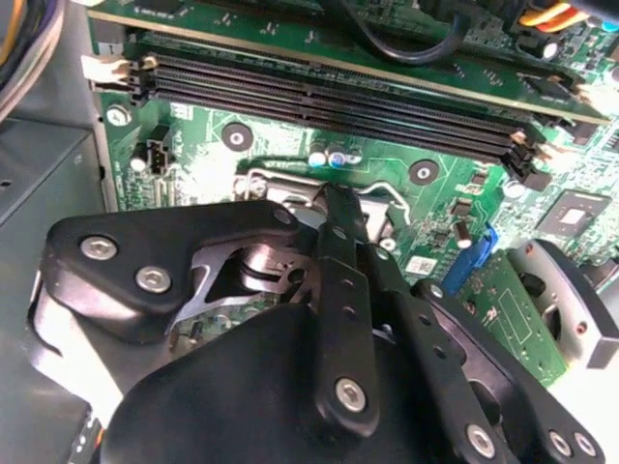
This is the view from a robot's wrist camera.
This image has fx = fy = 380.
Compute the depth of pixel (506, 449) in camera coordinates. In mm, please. Roughly 66 mm
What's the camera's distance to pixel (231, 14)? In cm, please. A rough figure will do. Roughly 10 cm
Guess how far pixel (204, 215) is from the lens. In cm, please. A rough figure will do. Roughly 9 cm
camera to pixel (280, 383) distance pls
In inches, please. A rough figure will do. Roughly 3 in
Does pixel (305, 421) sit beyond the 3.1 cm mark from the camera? Yep
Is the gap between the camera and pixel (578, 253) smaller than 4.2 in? Nope
